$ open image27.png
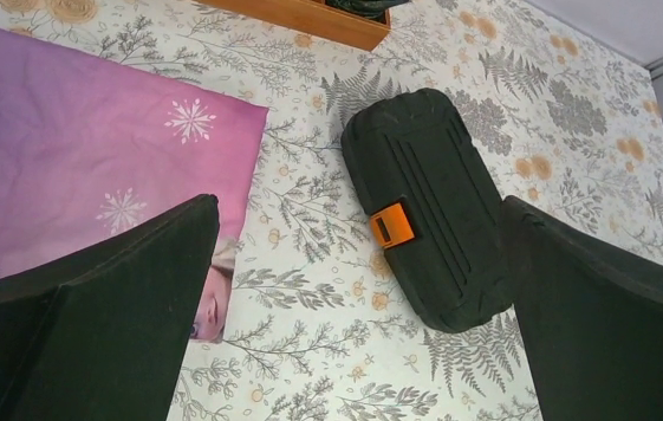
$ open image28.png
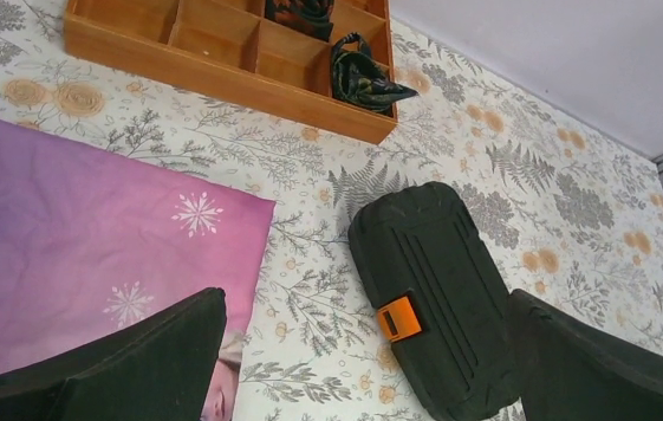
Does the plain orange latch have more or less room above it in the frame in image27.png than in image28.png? less
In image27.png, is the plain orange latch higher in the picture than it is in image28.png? yes
